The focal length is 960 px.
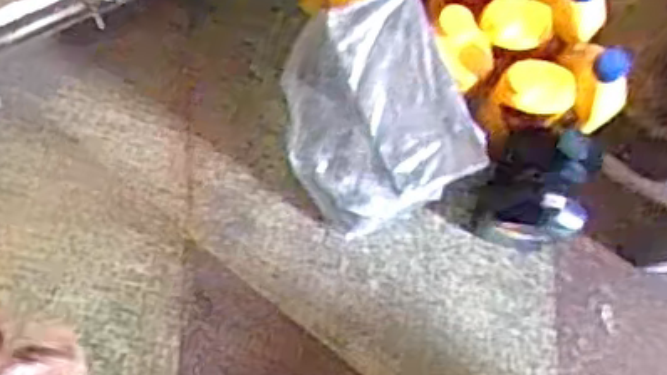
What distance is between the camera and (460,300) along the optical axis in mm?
1455

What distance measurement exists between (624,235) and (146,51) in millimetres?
754

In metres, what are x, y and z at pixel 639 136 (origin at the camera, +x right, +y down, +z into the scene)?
(0.444, -0.074, 1.420)

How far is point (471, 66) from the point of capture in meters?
1.311

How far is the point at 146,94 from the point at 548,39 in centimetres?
58.8

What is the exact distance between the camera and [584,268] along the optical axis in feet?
4.659

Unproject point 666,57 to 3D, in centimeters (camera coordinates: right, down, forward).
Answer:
(48.1, -18.8, 141.6)

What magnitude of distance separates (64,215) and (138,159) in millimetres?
138

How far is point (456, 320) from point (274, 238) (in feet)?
0.990

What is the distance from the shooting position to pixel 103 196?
1.430 meters

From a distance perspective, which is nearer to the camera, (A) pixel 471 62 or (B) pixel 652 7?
(A) pixel 471 62

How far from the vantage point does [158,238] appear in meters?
1.424

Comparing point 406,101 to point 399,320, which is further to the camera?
point 399,320

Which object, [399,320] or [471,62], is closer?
[471,62]

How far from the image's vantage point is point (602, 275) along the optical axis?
1417 millimetres

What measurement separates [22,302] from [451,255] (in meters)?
0.645

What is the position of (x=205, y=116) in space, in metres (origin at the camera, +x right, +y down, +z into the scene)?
(-0.193, -0.107, 1.437)

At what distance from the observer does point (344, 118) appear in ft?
4.103

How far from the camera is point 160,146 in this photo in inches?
56.56

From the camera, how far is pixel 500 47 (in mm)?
1305

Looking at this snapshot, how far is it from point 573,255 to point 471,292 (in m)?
0.159
